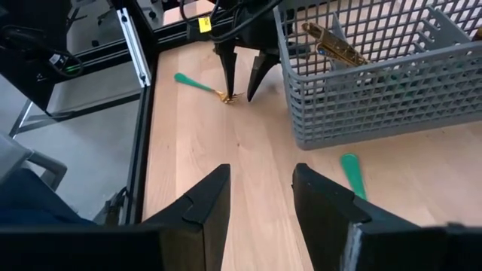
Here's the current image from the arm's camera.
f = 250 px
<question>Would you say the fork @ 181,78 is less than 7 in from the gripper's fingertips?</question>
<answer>No</answer>
